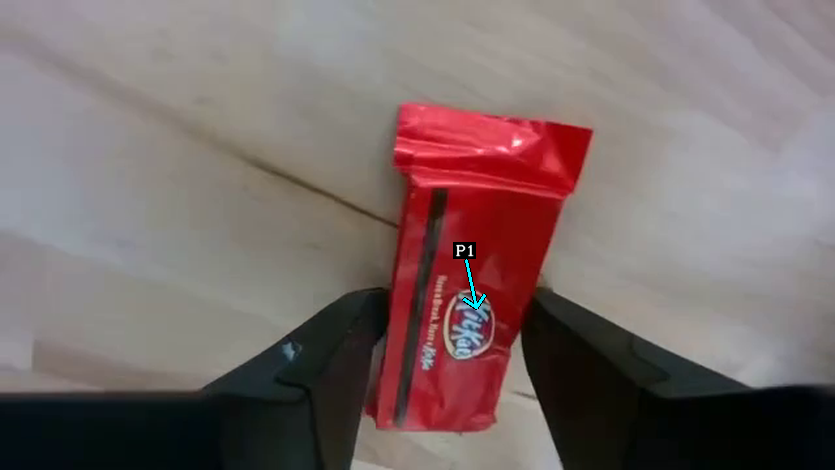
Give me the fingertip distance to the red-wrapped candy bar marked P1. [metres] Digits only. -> 0.017
